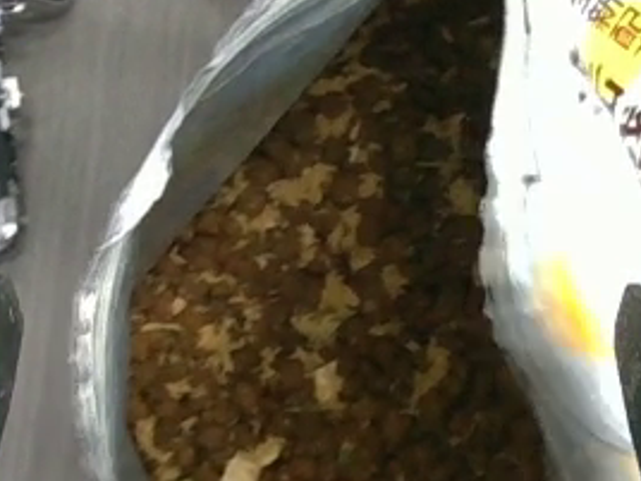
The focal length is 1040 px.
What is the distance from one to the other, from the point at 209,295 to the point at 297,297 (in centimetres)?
2.5

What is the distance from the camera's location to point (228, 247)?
0.295 meters

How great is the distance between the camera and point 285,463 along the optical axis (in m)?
0.300

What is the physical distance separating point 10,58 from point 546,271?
12.86 inches

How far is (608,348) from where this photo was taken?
17.4 cm

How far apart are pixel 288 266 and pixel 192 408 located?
0.048 meters

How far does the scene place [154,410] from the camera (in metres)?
0.291

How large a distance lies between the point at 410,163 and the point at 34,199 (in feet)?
0.646

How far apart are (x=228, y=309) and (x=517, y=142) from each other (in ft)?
0.466

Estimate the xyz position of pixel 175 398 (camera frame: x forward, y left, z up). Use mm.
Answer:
(293, 40, -44)

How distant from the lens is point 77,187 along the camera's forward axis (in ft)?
1.415

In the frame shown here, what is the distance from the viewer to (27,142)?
1.420 feet

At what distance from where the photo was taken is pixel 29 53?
0.438 meters

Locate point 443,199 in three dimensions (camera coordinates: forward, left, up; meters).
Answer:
(0.295, -0.035, 0.012)

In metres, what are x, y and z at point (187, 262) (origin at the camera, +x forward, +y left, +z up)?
(0.294, 0.037, -0.006)

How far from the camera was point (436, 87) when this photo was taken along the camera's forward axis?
295 millimetres

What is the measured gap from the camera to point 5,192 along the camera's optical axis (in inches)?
15.51
